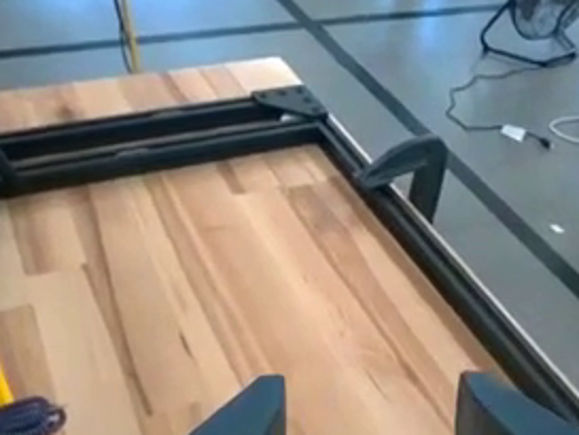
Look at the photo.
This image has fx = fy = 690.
Report the depth value at the surface at (336, 230). A rough figure will do. -> Approximately 60 centimetres
Tell me how far into the scene the surface at (471, 153) sits, measured from the camera. A rough figure will do. -> Approximately 240 centimetres
closer to camera: the surface at (268, 391) or the surface at (143, 162)? -> The surface at (268, 391)
